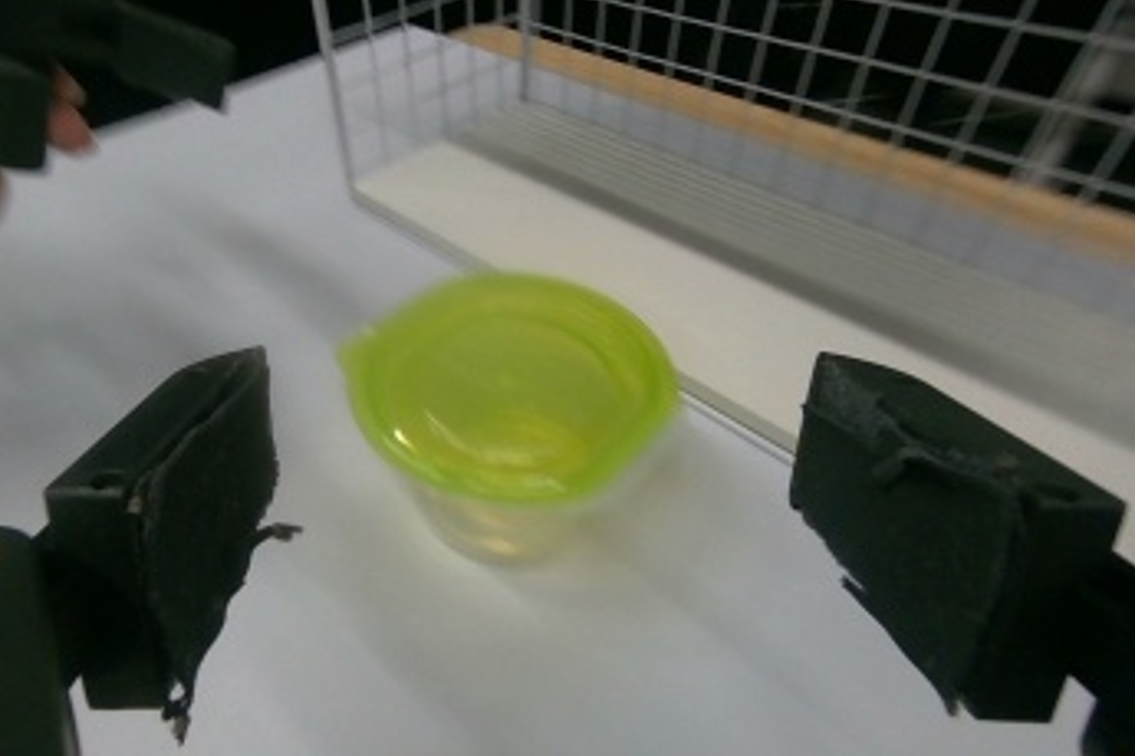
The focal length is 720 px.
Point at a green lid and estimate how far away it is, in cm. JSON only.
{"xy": [508, 379], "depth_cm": 24.1}
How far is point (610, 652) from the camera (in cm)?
22.9
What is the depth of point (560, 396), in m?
0.233
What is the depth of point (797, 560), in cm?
24.9
